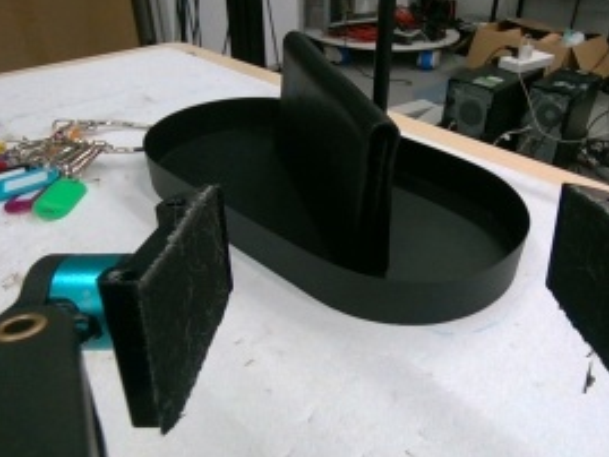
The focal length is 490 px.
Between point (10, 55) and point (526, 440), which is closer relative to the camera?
point (526, 440)

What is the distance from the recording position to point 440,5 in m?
3.034

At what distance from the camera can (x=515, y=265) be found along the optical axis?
26.1 cm

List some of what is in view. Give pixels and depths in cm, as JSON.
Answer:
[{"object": "tray", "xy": [438, 297], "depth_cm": 24.0}]

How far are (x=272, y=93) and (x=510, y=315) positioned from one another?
381mm

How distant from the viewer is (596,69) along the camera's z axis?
7.173 feet

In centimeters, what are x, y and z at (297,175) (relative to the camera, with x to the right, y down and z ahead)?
(-0.4, -3.9, 36.8)

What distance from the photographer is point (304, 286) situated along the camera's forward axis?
0.891 feet

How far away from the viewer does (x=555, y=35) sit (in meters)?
2.294

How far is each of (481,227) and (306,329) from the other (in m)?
0.149

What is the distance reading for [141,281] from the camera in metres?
0.075

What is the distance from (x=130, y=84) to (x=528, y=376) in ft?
1.696

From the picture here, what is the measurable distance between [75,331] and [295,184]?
0.308 metres

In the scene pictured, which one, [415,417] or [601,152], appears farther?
[601,152]

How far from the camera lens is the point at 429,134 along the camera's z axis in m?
0.500

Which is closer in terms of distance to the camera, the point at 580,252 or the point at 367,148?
the point at 580,252

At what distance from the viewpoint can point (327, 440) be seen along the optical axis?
0.199 m

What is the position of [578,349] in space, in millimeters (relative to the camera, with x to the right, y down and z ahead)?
(138, 61, 234)
